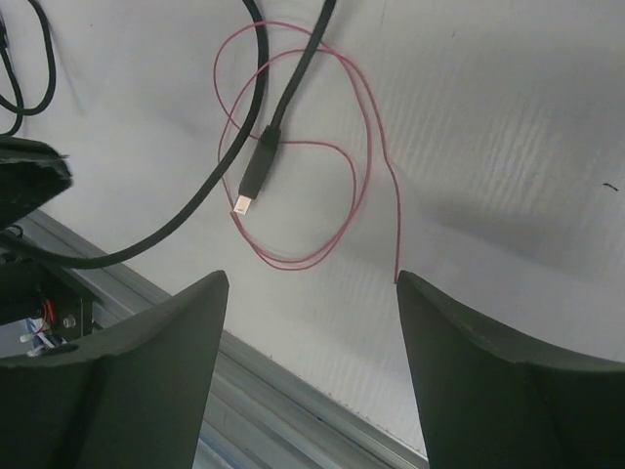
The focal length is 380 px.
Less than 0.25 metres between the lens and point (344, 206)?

Yep

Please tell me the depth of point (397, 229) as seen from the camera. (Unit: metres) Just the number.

0.180

